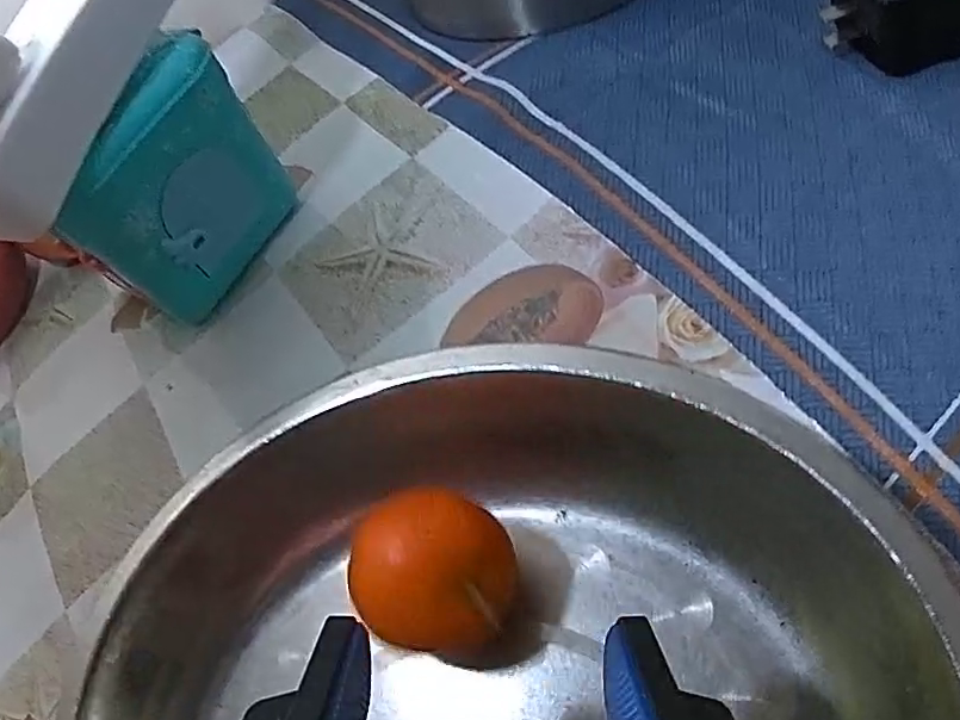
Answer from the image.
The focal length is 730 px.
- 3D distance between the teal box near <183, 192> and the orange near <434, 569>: 15.5 centimeters.
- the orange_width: 4.0 centimeters.
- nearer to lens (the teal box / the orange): The orange.
